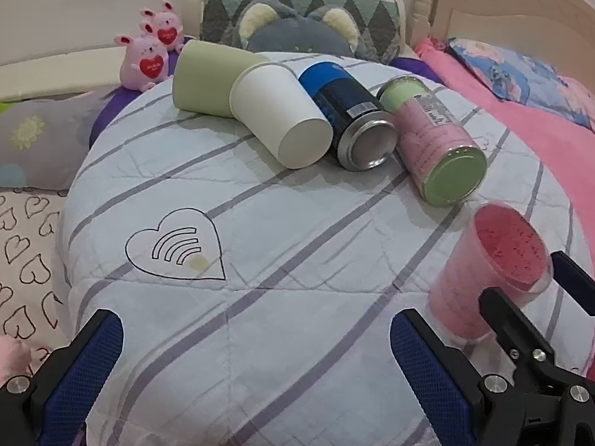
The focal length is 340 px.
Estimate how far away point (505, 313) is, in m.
0.126
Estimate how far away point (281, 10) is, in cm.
87.7
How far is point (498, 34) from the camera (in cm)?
101.7
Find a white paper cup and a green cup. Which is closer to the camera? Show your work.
White paper cup: at (269, 100), depth ≈ 27.3 cm
Green cup: at (207, 70), depth ≈ 30.2 cm
Comparison: 27.3 < 30.2
Answer: white paper cup
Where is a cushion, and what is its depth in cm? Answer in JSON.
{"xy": [35, 142], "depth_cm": 84.0}
